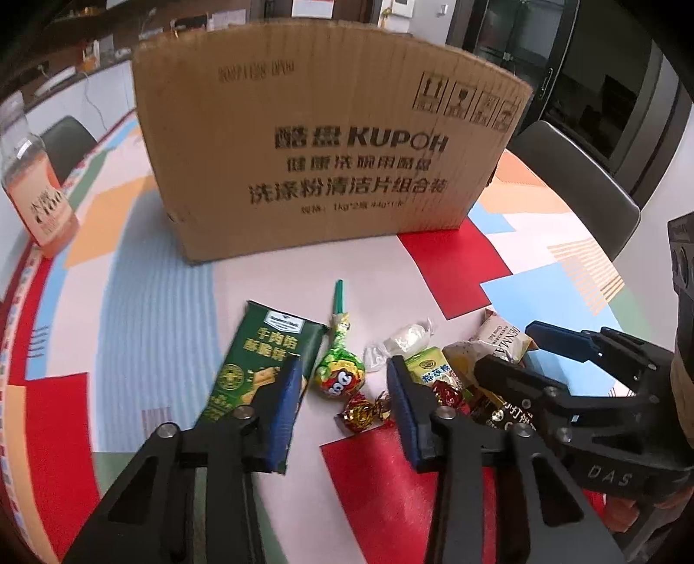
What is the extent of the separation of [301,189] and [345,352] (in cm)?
9.4

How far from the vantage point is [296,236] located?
179 mm

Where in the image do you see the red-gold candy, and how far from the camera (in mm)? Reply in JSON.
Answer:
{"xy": [358, 412], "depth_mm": 127}

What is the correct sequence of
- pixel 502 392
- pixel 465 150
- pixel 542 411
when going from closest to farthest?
pixel 542 411
pixel 502 392
pixel 465 150

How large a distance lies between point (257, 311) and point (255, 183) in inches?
2.81

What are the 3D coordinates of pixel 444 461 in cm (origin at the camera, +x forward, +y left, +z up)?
(6.1, -2.8, -4.7)

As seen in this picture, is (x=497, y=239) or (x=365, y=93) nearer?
(x=365, y=93)

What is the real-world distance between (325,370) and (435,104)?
15.2cm

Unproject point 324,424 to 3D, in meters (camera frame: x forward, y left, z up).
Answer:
(0.127, 0.010, -0.067)

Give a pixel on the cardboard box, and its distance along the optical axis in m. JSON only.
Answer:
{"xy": [329, 143], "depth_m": 0.123}

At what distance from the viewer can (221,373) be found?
0.12 meters

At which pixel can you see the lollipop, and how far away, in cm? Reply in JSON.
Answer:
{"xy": [340, 371], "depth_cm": 12.2}

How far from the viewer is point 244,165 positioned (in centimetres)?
11.9

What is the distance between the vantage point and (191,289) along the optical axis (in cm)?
16.0

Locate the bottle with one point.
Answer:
[32, 186]

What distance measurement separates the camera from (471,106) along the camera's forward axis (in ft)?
0.38

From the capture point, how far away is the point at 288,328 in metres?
0.14

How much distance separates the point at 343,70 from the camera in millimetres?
88

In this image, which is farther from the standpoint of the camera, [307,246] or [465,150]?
[307,246]

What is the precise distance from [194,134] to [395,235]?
0.17 m

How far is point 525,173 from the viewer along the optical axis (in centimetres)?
37.3
